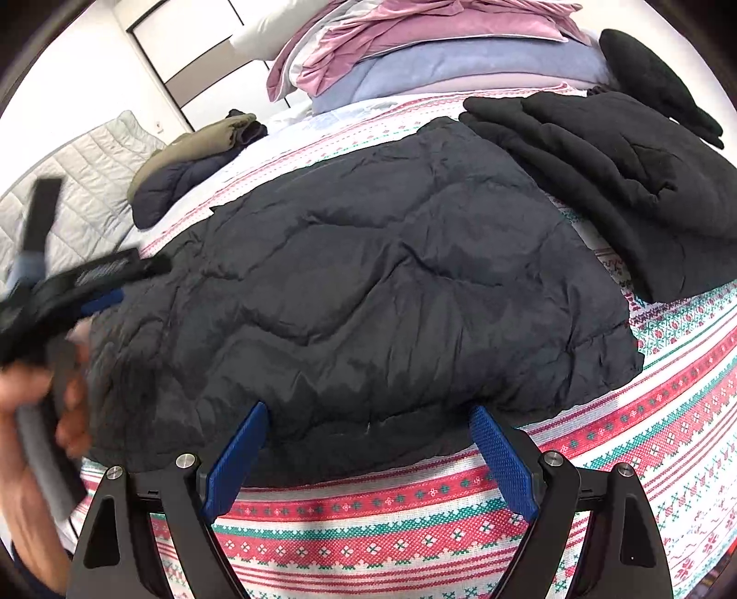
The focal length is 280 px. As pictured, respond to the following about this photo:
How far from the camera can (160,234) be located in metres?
0.581

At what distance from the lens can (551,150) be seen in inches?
6.94

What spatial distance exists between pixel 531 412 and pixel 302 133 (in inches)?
29.29

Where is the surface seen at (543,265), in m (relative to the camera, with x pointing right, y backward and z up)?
(0.082, -0.113, 0.026)

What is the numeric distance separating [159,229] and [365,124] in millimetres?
629

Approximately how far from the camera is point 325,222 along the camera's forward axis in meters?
0.165

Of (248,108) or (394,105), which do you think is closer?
(394,105)

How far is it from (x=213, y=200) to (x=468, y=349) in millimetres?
632

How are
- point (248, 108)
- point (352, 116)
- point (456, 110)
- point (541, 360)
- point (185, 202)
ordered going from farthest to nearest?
point (248, 108) → point (185, 202) → point (352, 116) → point (456, 110) → point (541, 360)

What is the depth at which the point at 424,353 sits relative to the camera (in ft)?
0.348

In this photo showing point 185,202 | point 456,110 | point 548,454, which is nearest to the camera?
point 548,454

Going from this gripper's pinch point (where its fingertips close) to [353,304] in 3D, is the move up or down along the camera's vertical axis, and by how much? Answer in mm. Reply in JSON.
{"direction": "up", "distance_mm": 44}

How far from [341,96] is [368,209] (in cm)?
60.0

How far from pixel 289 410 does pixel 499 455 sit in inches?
3.36

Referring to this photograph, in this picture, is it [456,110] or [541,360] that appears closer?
[541,360]

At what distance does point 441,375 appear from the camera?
102mm

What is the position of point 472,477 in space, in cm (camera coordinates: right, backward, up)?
(5.3, -12.0, -7.9)

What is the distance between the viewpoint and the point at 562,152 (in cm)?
16.4

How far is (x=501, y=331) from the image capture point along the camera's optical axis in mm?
101

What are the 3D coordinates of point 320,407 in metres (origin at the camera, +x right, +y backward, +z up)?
(-0.020, -0.114, -0.037)

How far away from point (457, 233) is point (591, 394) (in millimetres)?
99

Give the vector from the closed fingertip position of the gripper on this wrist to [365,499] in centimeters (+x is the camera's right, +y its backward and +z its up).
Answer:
(-0.3, -0.1, -6.0)

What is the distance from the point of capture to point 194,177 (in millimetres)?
702

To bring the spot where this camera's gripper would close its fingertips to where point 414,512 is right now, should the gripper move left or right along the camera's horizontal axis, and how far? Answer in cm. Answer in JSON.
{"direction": "right", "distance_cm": 2.2}

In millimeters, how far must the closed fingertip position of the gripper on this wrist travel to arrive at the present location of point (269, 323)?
62

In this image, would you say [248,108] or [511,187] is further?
[248,108]

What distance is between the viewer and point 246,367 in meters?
0.128
